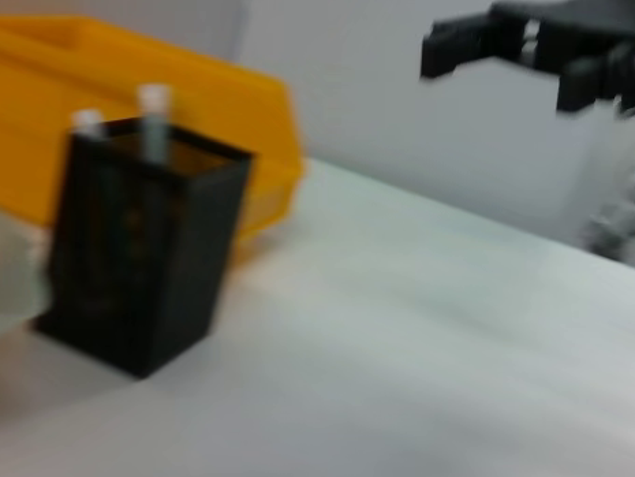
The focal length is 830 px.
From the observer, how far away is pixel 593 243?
6.816 ft

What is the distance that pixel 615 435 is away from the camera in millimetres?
493

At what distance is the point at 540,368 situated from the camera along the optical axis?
1.816 feet

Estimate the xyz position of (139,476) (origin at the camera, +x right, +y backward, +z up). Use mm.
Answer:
(-74, -354, -99)

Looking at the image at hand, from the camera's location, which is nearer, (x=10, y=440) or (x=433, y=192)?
(x=10, y=440)

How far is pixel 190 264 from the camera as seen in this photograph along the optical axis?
1.373 ft

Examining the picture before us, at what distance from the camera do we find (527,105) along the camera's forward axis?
86.3 cm

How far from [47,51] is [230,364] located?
0.748 ft

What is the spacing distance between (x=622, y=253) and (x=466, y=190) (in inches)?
50.98

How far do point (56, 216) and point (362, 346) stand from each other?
7.97 inches

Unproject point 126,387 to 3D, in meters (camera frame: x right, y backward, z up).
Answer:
(-0.094, -0.412, -0.073)

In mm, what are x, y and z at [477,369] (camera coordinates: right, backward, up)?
(100, -528, -83)

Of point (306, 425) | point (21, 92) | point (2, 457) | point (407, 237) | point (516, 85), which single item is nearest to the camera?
point (2, 457)

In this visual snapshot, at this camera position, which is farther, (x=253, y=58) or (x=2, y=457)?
(x=253, y=58)

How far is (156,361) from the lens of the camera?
1.399ft

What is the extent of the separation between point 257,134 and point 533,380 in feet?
0.861

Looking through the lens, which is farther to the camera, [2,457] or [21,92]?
[21,92]

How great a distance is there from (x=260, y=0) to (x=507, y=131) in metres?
0.307

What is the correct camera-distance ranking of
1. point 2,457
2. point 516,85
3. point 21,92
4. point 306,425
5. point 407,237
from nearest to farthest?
point 2,457 → point 306,425 → point 21,92 → point 407,237 → point 516,85

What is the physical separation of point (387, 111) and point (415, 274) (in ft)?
0.989

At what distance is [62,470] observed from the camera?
346 mm

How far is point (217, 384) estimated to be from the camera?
43.5 cm

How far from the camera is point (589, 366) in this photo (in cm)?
57.5
